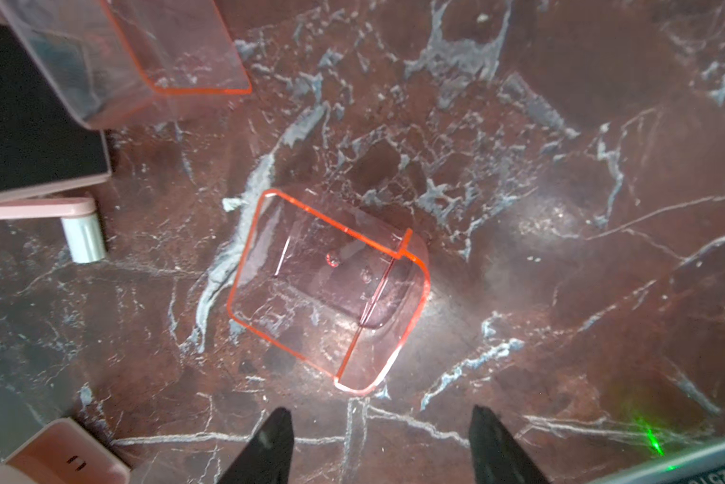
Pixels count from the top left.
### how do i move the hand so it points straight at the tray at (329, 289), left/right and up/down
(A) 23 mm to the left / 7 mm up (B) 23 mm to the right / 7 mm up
A

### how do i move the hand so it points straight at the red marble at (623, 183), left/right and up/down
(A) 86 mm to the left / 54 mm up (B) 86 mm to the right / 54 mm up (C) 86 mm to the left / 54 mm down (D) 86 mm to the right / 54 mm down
B

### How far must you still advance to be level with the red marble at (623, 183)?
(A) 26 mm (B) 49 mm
B

